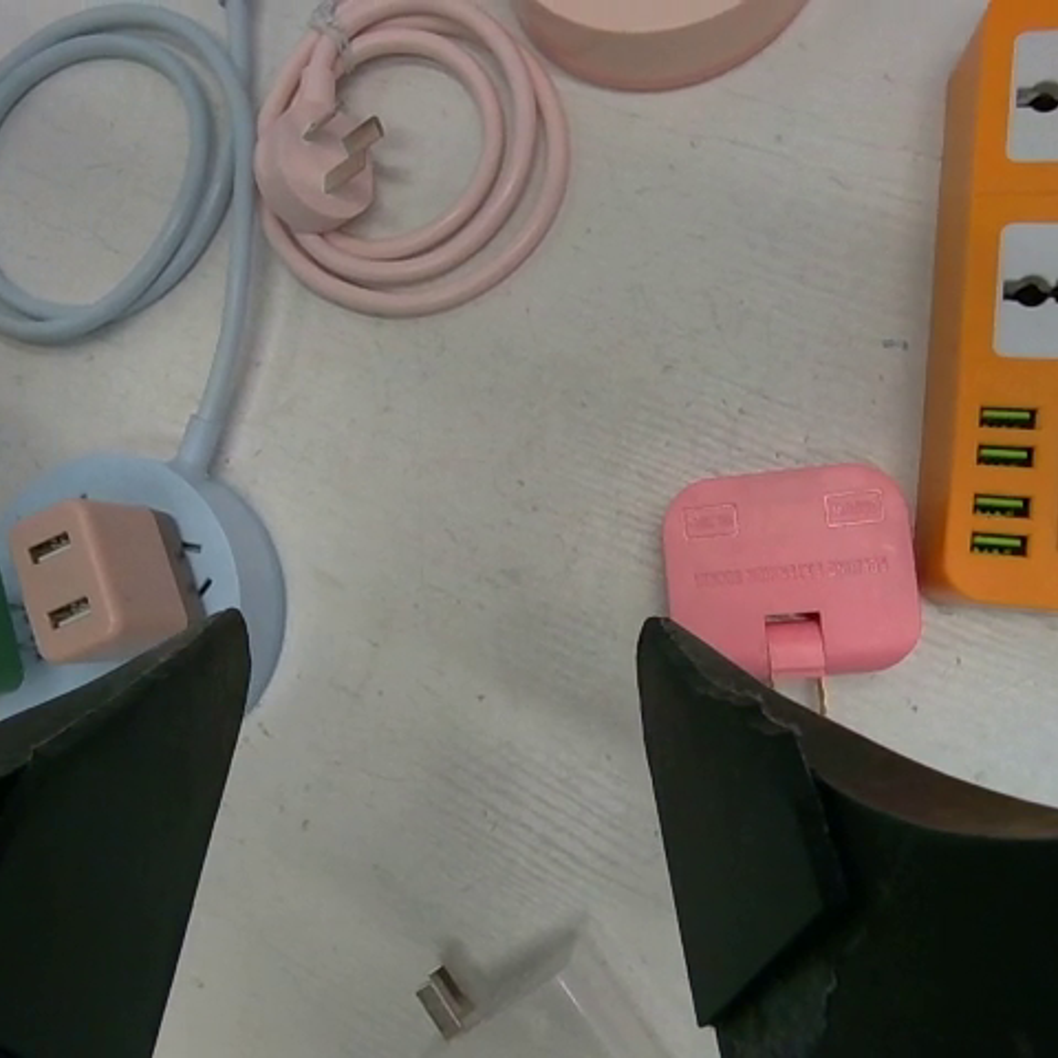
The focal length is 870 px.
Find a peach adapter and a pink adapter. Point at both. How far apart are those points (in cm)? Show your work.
Peach adapter: pixel (635, 45), depth ≈ 24.7 cm
Pink adapter: pixel (792, 571), depth ≈ 23.3 cm
Offset in the image plane ≈ 15.6 cm
Depth offset = 24.7 − 23.3 = 1.4 cm
Distance = √(offset in the image plane² + depth offset²) = √(15.6² + 1.4²) = 15.7 cm
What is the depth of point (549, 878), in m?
0.259
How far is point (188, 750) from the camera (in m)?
0.119
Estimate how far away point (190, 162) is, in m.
0.300
